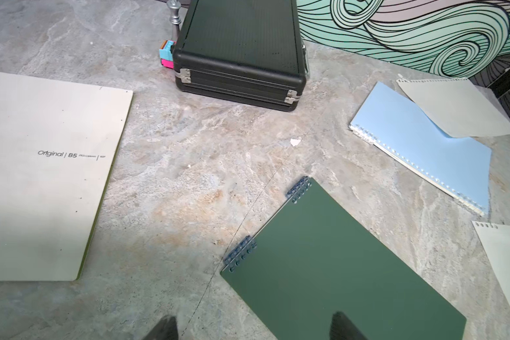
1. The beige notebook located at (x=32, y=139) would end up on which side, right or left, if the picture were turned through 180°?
right
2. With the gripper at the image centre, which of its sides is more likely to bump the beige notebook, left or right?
left
